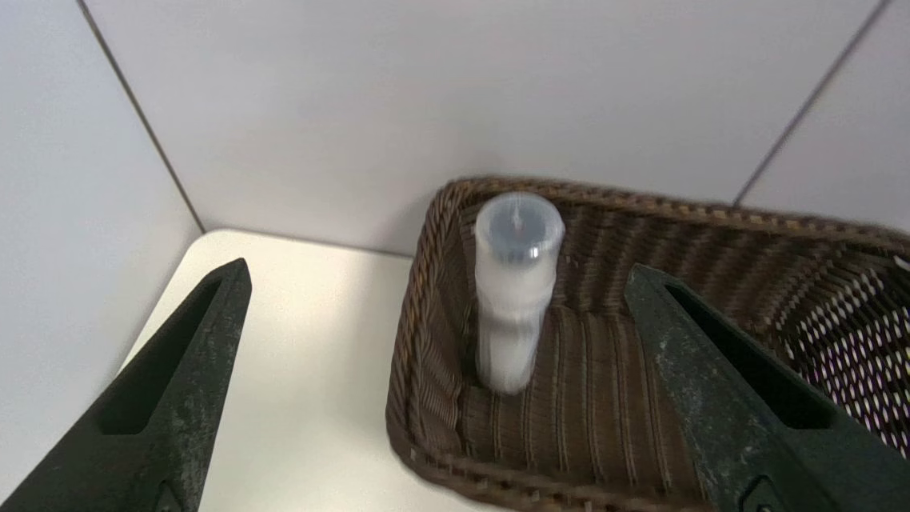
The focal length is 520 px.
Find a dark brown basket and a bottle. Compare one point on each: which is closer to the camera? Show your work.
Dark brown basket: pixel (567, 450), depth ~ 33.4 cm
Bottle: pixel (520, 306), depth ~ 26.8 cm
Compare the depths: 26.8 < 33.4
Answer: bottle
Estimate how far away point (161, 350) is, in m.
0.091
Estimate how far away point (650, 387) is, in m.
0.353
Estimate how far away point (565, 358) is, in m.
0.367
